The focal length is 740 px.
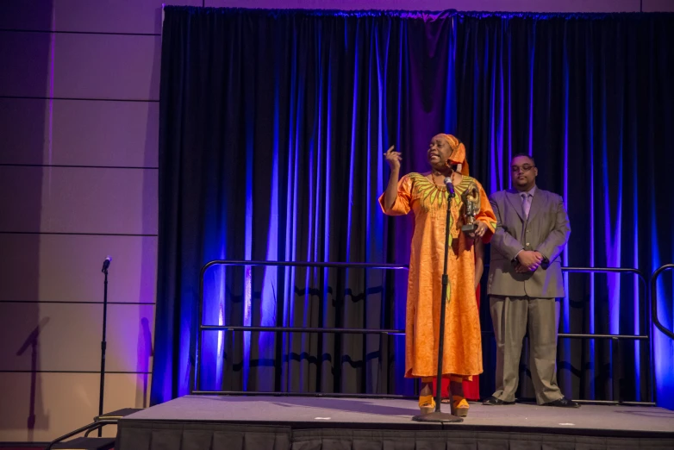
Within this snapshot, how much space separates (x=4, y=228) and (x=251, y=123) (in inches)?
76.0

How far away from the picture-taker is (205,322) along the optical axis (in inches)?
204

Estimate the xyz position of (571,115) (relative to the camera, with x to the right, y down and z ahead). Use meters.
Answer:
(1.69, -0.79, 5.32)

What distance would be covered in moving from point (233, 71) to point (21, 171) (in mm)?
1696

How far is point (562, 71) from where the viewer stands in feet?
17.5

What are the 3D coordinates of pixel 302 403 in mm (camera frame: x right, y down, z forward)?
(-199, 1047, 4320)

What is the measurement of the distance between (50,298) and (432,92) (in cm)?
313

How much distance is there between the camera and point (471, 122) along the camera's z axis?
532cm

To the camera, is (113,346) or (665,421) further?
(113,346)

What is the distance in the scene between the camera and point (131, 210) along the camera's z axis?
5.40 m

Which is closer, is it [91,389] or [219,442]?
[219,442]

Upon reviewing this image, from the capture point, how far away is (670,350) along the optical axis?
516 cm

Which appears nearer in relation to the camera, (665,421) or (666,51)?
(665,421)

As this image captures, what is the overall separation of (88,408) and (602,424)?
3.47 meters

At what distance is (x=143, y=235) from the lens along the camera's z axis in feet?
17.7

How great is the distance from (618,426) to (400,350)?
181 cm

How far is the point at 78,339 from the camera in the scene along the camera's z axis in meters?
5.29

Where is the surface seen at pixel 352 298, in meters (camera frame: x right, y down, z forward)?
(0.11, 0.52, 5.17)

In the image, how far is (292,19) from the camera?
5391 mm

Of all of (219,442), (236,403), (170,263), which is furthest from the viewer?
(170,263)

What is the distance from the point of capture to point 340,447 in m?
3.52

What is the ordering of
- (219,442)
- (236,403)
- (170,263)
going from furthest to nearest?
(170,263), (236,403), (219,442)

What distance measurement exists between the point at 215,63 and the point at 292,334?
2.02 meters
